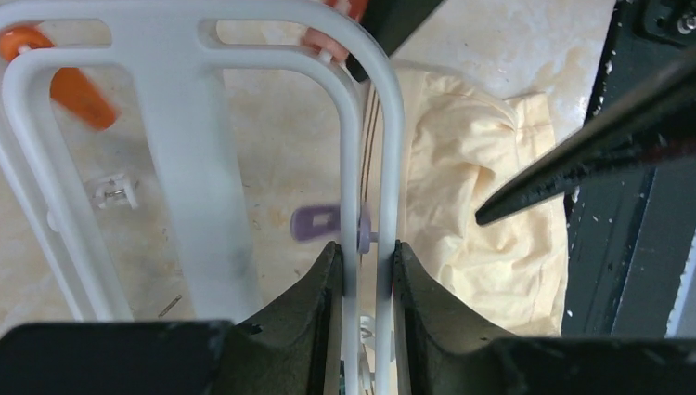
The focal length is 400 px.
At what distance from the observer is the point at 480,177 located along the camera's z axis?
0.257 m

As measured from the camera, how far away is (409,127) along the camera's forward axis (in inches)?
10.85

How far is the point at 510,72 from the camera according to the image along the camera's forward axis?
0.919ft

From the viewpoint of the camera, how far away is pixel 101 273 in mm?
167

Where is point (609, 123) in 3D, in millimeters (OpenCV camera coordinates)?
(62, -18, 92)

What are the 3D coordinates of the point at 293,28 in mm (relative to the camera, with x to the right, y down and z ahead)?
(-34, -107, 258)

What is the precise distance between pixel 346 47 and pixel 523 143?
22.1 cm

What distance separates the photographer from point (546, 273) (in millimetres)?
294

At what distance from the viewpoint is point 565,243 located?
292mm

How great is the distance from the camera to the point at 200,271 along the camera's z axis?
143 millimetres

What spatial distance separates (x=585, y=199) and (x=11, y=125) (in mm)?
336

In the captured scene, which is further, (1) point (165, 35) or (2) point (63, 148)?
(2) point (63, 148)

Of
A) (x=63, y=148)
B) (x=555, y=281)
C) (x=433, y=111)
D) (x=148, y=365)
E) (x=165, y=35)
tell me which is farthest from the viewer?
(x=555, y=281)

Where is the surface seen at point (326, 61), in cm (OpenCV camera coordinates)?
(-0.6, -3.6, 10.6)

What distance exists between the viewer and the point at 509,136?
9.77 inches

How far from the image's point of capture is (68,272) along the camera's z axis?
0.165 metres

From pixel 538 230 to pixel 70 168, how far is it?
0.916 ft

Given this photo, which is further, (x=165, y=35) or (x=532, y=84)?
(x=532, y=84)

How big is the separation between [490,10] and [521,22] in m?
0.025

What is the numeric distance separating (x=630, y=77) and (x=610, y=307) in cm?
18.1

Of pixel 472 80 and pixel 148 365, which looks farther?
pixel 472 80

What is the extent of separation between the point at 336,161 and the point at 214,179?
148 mm

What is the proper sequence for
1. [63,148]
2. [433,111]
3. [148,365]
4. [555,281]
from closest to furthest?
[148,365] → [63,148] → [433,111] → [555,281]
